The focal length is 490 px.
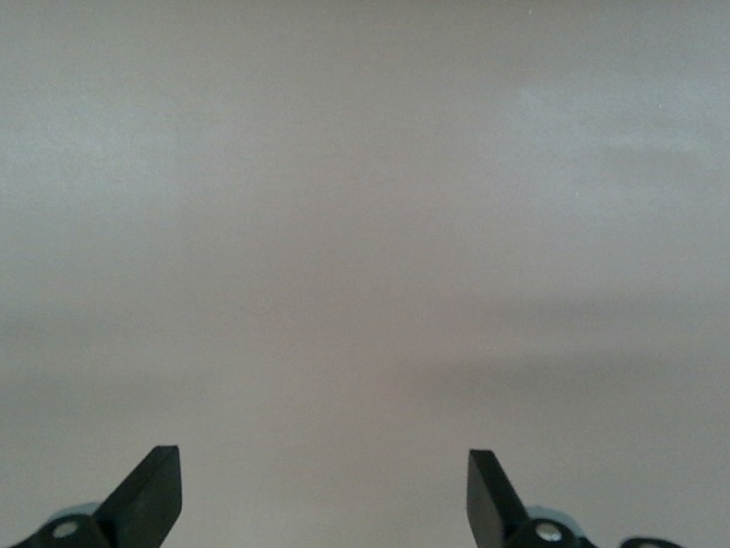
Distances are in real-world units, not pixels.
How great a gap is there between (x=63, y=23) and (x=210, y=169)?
0.651ft

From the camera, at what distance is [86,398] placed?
0.529 meters

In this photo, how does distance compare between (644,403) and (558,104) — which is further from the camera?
(644,403)

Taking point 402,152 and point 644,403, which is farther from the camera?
point 644,403

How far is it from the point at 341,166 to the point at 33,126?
0.315m

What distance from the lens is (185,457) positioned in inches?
21.37

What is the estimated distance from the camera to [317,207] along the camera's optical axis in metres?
0.516

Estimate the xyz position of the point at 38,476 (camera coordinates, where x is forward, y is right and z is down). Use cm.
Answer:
(53.7, -36.7, 22.8)

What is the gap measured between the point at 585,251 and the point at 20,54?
0.618 meters

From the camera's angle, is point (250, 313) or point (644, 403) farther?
point (644, 403)

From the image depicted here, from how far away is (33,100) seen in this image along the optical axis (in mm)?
489

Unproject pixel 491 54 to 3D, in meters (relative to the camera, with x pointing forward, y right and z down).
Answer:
(0.506, 0.131, -0.226)

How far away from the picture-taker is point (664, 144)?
1.726 ft

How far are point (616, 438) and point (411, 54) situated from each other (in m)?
0.488

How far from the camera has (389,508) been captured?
562mm

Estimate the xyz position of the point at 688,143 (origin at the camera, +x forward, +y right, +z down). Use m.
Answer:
(0.527, 0.349, -0.141)

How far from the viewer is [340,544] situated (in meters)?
0.565

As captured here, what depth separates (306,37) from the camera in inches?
19.50

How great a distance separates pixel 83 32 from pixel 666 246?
65.0 cm

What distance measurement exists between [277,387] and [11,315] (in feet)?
0.959

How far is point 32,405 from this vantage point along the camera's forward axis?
52.7 centimetres
